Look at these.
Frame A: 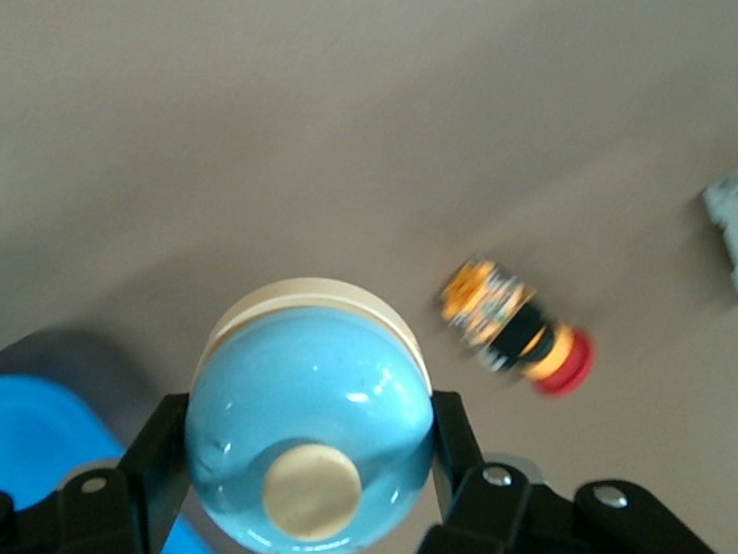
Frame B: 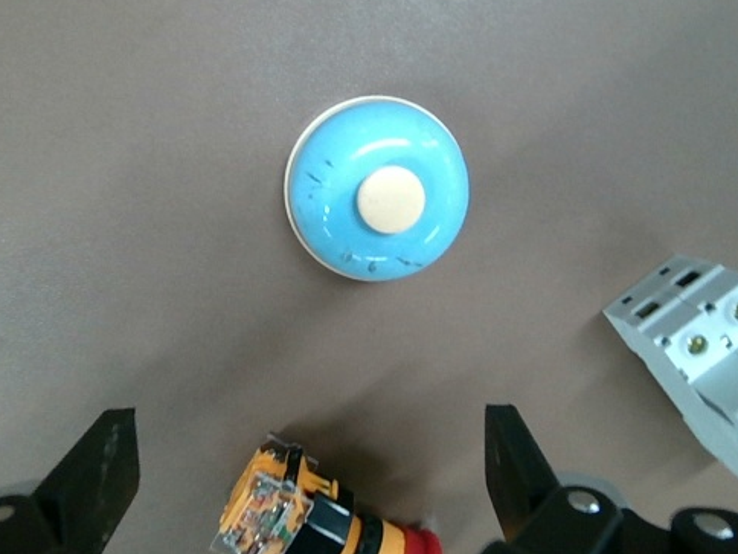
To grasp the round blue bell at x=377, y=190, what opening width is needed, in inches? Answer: 2.2
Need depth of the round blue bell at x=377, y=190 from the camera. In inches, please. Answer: 6.7
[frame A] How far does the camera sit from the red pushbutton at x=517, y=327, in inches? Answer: 11.2
